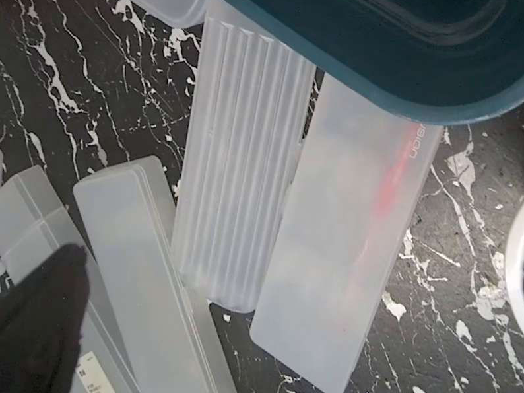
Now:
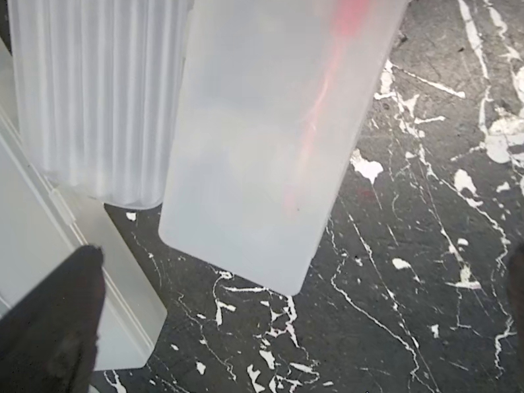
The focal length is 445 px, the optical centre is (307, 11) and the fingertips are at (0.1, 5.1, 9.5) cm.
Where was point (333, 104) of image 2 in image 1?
[370, 259]
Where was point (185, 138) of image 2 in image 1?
[275, 265]
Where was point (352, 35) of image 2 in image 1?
[383, 217]
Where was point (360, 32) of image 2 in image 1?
[387, 216]
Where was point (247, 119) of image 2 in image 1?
[315, 259]
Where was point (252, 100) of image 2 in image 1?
[320, 246]
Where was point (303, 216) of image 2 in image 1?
[347, 335]
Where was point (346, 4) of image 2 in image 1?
[380, 197]
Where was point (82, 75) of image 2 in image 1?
[216, 212]
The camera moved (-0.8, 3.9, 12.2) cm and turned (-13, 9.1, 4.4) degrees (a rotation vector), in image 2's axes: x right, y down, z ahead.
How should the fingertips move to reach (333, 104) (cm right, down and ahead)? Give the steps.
Same point in image 1: (370, 259)
Lens distortion: small, but non-square pixels can throw off triangulation
Estimated depth ~ 17.1 cm
Right of the camera ~ 1.0 cm
Down from the camera ~ 3.3 cm
Offset = (right, down, depth) - fingertips = (1.0, 3.3, 17.1) - (0.1, 5.1, 9.5) = (0.9, -1.8, 7.6) cm
Between the fingers? no
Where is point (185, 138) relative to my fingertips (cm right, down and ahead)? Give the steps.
Same point in image 1: (275, 265)
Lens distortion: small, but non-square pixels can throw off triangulation
Estimated depth ~ 19.1 cm
Right of the camera ~ -5.2 cm
Down from the camera ~ 5.1 cm
Offset = (right, down, depth) - fingertips = (-5.2, 5.1, 19.1) - (0.1, 5.1, 9.5) = (-5.3, 0.0, 9.6) cm
Between the fingers? no
